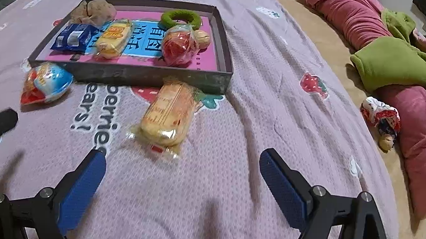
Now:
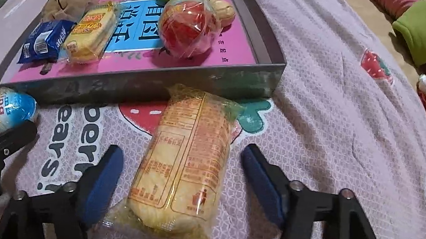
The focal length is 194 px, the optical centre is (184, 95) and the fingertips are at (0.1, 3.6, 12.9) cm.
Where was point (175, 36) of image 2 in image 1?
[171, 51]
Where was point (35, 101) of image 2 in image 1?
[72, 76]
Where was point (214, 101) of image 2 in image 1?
[188, 86]
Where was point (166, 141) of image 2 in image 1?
[162, 99]
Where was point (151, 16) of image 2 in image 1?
[154, 35]
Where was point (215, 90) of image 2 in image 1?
[190, 83]
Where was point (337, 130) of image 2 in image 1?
[264, 114]
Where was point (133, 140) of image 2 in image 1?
[139, 104]
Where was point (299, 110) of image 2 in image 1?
[239, 101]
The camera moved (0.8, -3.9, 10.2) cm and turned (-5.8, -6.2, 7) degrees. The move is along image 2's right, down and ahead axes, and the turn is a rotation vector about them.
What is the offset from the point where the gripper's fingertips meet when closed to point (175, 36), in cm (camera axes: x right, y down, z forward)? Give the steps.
In image 1: (171, 51)
Lens distortion: small
With the camera's turn undone = (171, 51) rotated by (5.8, 6.2, -7) degrees = (185, 31)
Shift in x = 185 - 175 = 10 px
Pixels from centre = 185 - 184 = 1 px
Depth = (focal length · move right - pixels from centre · move ahead) / shift = (194 · 0.8 - 1 · 10.2) / 10 = (155.2 - 10.2) / 10 = 145 / 10 = 14.5 cm
Right of the camera ≈ -0.7 cm
Down from the camera ≈ -4.6 cm
From the fingertips = (right, down, depth) - fingertips = (-0.7, -4.6, 14.5) - (0.1, 3.6, 12.9) = (-0.8, -8.2, 1.6) cm
Between the fingers? no
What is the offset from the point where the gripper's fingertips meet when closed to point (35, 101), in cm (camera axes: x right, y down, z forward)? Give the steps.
In image 1: (72, 76)
Lens distortion: too large to triangulate
Estimated depth ≈ 14.0 cm
Right of the camera ≈ -13.7 cm
Down from the camera ≈ 0.5 cm
From the fingertips = (right, down, depth) - fingertips = (-13.7, 0.5, 14.0) - (0.1, 3.6, 12.9) = (-13.8, -3.1, 1.1) cm
Between the fingers? no
